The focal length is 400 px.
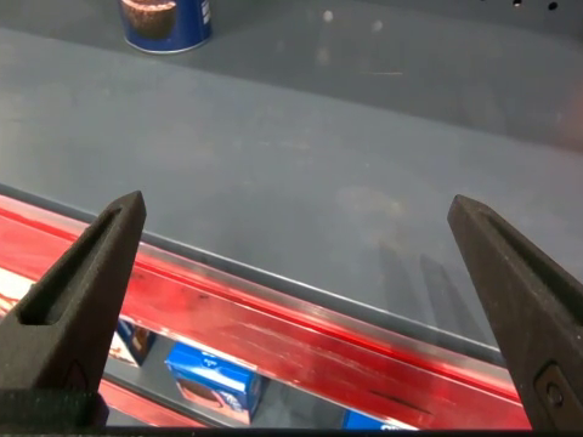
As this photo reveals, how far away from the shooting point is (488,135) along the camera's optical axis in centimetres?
22.1

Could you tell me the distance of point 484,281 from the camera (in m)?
0.107

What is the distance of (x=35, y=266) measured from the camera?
0.645 feet

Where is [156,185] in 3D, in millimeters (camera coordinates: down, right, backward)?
(-16, -66, -190)

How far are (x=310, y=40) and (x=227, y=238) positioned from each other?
175 mm

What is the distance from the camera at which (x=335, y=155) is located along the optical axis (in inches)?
8.12

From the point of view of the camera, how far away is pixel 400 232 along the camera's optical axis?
0.177 metres

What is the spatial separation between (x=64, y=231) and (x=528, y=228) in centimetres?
21.0

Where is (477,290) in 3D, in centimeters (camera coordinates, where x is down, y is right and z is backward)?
(2.0, 5.1, -11.1)

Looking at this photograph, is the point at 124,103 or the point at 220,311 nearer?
the point at 220,311

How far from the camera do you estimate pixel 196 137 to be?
0.696 ft

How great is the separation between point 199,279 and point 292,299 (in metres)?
0.038

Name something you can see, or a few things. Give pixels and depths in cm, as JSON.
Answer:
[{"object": "red rail", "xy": [286, 328], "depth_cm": 16.0}]

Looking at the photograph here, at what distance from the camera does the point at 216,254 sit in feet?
0.545

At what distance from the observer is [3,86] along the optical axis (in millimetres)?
236

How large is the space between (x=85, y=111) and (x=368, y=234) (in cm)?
17.4

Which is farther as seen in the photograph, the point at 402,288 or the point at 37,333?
the point at 402,288

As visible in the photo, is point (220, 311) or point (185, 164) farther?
point (185, 164)
